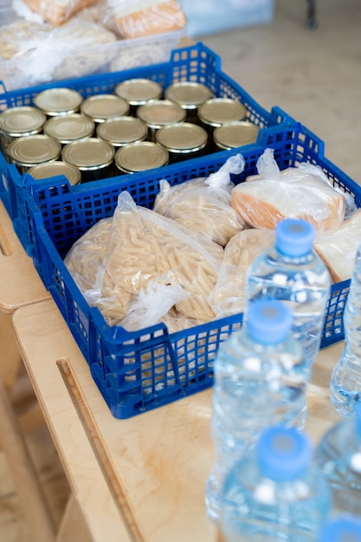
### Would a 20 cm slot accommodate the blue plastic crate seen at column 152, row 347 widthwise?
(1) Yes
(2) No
(2) No

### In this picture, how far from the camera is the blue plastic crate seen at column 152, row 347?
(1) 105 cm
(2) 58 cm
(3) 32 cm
(1) 105 cm

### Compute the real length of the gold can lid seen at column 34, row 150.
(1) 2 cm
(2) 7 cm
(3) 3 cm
(2) 7 cm

